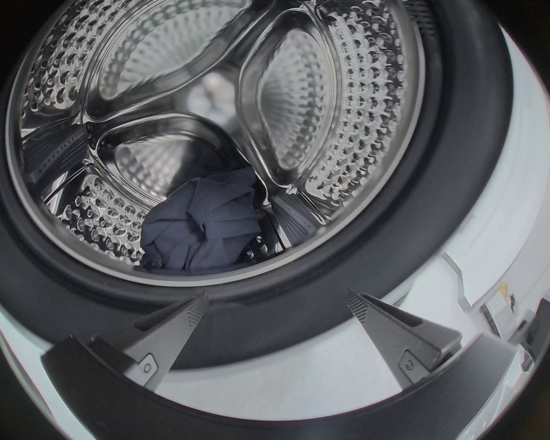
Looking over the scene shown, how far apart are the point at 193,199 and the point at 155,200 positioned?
15.9cm

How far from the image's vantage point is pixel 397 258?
91 mm

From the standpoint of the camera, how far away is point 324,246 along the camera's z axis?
0.138 meters

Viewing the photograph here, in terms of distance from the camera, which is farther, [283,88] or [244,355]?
[283,88]

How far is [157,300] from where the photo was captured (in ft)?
0.299

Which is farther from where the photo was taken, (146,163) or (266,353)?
(146,163)

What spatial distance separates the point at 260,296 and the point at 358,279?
0.084 meters

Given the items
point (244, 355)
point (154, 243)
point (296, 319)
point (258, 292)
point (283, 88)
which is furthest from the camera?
point (283, 88)

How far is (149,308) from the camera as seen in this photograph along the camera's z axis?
0.276 ft

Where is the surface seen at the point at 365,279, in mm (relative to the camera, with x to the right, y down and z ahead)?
(72, 47, 101)

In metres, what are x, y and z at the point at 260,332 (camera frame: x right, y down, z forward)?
(-0.011, 0.087, 0.097)

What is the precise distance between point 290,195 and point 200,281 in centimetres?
27.6

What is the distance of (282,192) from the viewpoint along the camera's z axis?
0.356m

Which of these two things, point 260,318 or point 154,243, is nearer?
point 260,318

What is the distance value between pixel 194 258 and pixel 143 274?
6.5 cm

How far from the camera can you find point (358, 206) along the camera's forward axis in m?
0.132

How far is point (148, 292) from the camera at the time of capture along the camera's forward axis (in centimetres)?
9.0

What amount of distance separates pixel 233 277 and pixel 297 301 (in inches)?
2.45

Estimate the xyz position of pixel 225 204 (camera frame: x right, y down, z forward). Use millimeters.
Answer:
(-61, -19, 178)

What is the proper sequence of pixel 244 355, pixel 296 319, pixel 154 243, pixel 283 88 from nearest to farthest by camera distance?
pixel 244 355 → pixel 296 319 → pixel 154 243 → pixel 283 88

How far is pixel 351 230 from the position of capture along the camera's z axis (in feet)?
0.425

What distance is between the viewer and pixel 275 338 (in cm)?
9.2

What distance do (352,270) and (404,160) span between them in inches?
4.10
